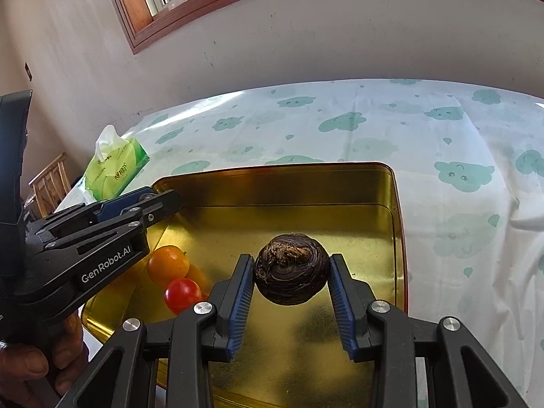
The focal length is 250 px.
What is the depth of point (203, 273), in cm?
20.2
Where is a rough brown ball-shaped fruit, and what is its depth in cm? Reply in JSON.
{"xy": [292, 268], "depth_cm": 10.7}
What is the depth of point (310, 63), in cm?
52.1
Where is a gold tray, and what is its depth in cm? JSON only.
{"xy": [290, 379], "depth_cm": 12.6}
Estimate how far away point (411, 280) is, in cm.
15.3
